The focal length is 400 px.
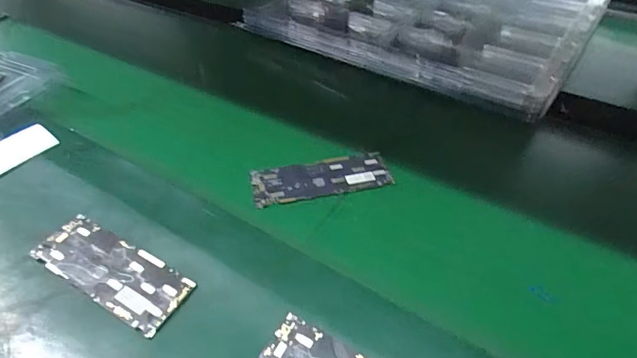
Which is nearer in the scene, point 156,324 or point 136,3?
point 156,324

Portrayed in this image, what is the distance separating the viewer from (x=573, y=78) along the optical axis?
49.5 cm

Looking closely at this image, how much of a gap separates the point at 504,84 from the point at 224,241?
32.3cm

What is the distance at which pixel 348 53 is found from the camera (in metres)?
0.506

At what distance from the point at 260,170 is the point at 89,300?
168 millimetres

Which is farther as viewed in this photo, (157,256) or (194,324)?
(157,256)

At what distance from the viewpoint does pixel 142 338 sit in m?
0.251

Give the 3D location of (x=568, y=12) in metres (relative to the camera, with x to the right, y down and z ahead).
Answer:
(0.329, -0.220, 0.524)

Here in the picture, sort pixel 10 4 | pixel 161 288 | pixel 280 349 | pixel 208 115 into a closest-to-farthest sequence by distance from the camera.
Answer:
pixel 280 349 → pixel 161 288 → pixel 208 115 → pixel 10 4

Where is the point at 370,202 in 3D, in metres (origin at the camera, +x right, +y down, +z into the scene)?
(0.046, 0.021, 0.346)

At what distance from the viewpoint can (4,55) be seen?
18.40 inches

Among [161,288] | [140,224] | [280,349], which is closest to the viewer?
[280,349]

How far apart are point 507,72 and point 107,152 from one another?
1.351ft

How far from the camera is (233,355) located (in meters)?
0.241

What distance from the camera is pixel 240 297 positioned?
271 mm

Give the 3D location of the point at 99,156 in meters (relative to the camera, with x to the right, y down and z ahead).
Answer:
(-0.207, -0.022, 0.376)

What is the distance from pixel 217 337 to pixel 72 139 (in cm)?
26.5

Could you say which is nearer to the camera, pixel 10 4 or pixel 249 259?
pixel 249 259

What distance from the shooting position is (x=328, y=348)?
0.241 meters

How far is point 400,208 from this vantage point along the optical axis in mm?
339

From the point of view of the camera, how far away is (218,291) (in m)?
0.275

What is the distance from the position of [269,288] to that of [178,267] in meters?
0.068

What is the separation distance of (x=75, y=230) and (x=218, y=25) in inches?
16.98
